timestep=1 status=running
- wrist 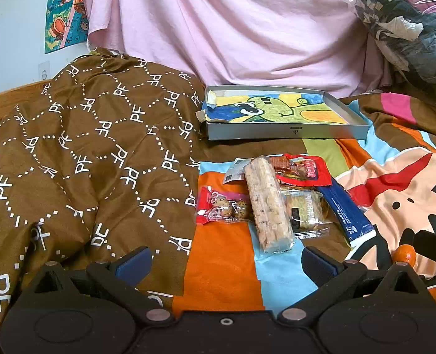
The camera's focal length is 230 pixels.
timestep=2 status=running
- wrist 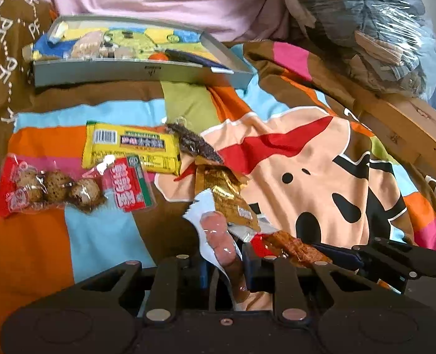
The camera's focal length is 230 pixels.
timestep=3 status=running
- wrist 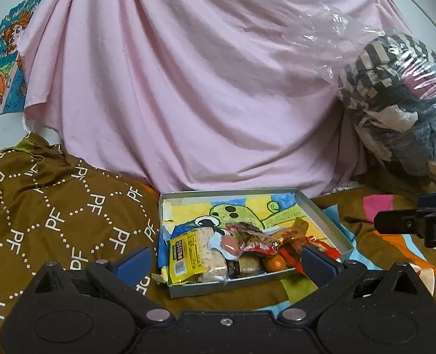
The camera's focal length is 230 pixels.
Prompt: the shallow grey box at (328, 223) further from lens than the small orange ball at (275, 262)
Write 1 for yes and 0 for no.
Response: 1

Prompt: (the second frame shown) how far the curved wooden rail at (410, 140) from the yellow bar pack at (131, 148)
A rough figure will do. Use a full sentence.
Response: The distance separating the curved wooden rail at (410, 140) and the yellow bar pack at (131, 148) is roughly 564 mm.

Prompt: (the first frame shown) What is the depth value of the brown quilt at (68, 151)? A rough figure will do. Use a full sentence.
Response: The distance from the camera to the brown quilt at (68, 151) is 298 mm.

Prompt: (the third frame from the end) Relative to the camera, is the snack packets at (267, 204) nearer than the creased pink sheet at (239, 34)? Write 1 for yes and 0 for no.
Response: 1

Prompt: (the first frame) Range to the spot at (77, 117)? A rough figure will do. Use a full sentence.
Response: The photo places the spot at (77, 117) at a depth of 343 mm.

